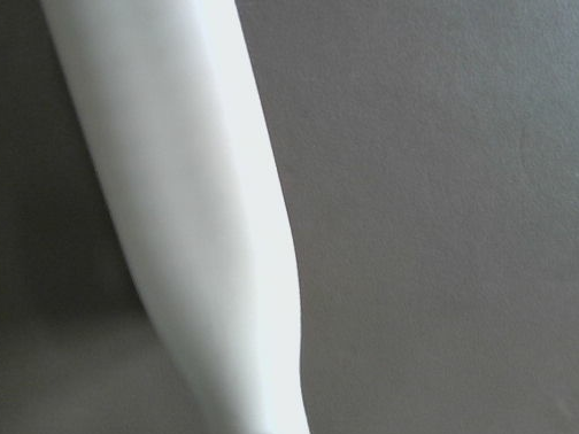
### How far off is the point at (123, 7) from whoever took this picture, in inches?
4.1

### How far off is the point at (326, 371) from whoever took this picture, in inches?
7.5

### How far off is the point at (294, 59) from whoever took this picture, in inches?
6.6

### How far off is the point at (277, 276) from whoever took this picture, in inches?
4.8

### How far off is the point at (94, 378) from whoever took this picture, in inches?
7.3

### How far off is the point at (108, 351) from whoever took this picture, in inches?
7.2

